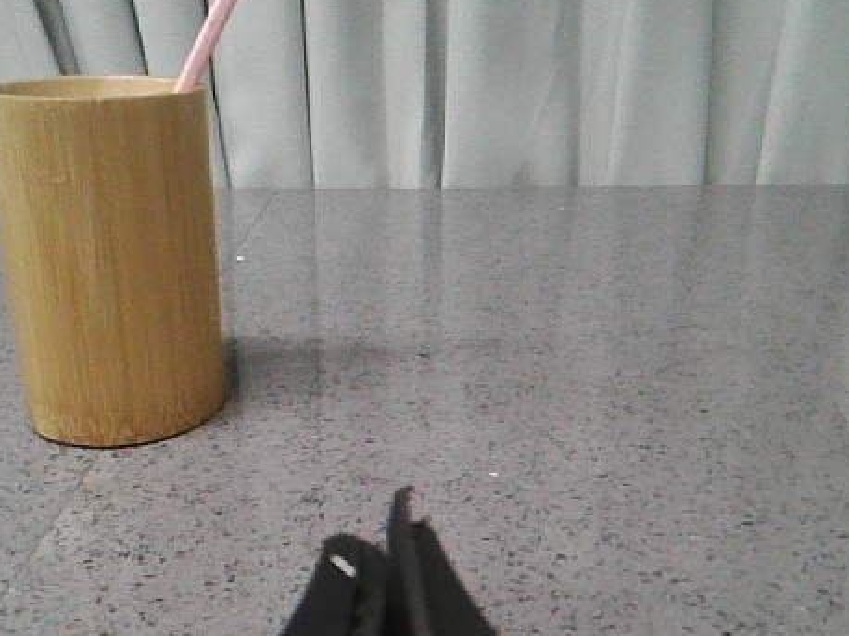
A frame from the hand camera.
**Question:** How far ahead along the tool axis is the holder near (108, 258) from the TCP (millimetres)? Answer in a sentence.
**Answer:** The along-axis distance from the fingertips to the holder near (108, 258) works out to 214 millimetres.

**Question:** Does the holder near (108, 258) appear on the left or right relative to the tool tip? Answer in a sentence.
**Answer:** Horizontally, the holder near (108, 258) is offset from the gripper to the left.

